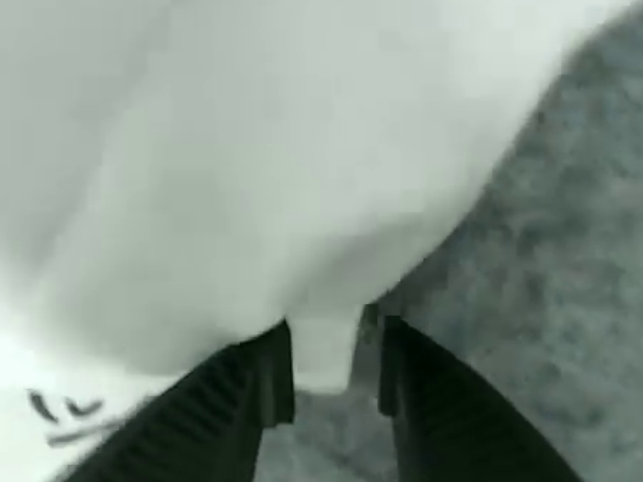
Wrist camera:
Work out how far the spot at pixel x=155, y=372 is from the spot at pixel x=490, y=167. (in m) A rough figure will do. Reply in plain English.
The estimated distance from the spot at pixel x=490, y=167 to the spot at pixel x=155, y=372 is 0.09 metres.

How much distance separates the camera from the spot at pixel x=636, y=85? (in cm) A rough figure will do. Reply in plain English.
The spot at pixel x=636, y=85 sits 11 centimetres from the camera.

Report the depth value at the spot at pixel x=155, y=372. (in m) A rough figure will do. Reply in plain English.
The distance from the camera to the spot at pixel x=155, y=372 is 0.15 metres.

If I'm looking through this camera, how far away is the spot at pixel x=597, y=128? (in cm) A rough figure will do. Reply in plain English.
The distance between the lens and the spot at pixel x=597, y=128 is 11 centimetres.

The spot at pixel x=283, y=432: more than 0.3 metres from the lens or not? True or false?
false

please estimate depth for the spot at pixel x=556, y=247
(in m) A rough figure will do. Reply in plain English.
From the lens, the spot at pixel x=556, y=247 is about 0.12 metres away.

